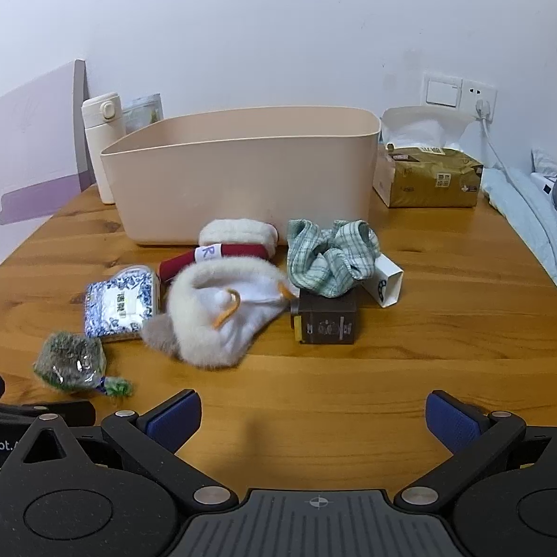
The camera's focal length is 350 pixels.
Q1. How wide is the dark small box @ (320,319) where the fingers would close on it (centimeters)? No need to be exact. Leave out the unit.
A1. 4

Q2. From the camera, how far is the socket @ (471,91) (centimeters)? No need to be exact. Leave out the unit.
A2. 60

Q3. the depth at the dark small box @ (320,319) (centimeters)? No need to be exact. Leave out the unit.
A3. 24

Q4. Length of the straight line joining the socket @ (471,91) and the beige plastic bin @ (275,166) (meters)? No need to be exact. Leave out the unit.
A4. 0.60

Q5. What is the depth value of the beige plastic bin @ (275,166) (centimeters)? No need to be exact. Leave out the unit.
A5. 28

